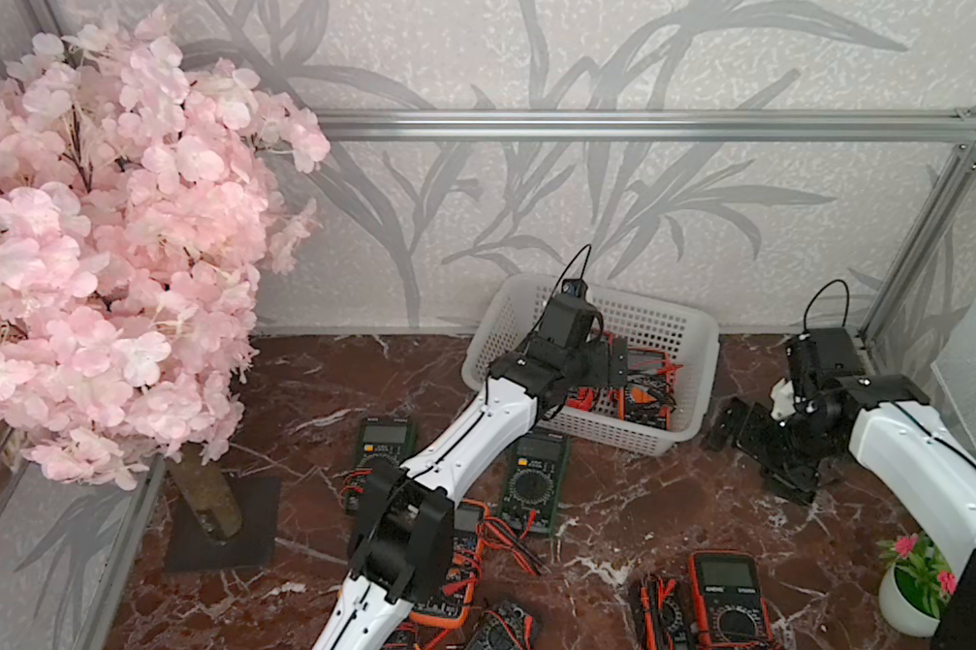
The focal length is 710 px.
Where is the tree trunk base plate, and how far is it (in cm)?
(255, 540), 97.7 cm
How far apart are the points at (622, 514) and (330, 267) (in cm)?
61.3
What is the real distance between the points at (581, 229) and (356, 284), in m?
0.38
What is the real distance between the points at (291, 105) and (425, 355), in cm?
58.1
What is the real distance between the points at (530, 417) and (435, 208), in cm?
44.3
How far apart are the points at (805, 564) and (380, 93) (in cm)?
85.2
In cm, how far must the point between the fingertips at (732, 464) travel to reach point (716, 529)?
13.3
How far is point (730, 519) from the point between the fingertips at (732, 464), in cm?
13.5
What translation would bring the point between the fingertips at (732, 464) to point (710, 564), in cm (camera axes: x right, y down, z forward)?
-2.1, 13.2, 2.1
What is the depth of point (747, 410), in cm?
83.0
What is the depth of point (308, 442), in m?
1.09
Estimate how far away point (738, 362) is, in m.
1.20
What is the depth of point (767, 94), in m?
0.96
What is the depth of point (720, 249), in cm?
115.9
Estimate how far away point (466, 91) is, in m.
0.95
